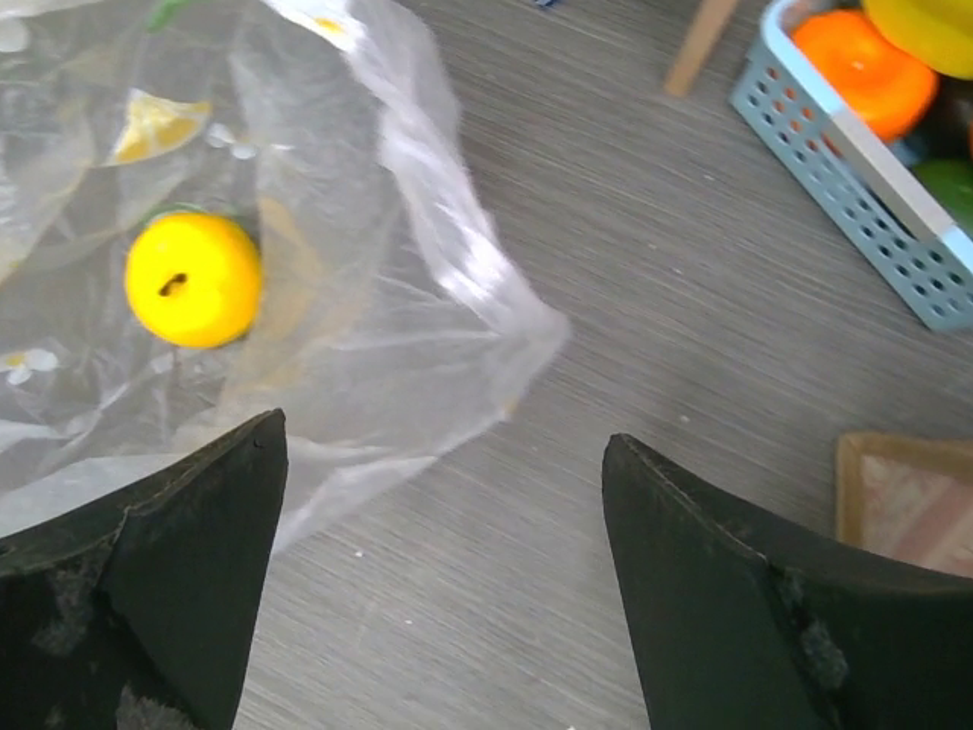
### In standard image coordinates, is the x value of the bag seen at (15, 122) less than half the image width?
Yes

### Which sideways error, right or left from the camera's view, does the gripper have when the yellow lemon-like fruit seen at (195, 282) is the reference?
Right

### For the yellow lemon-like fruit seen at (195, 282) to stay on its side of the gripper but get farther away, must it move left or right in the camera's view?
Left

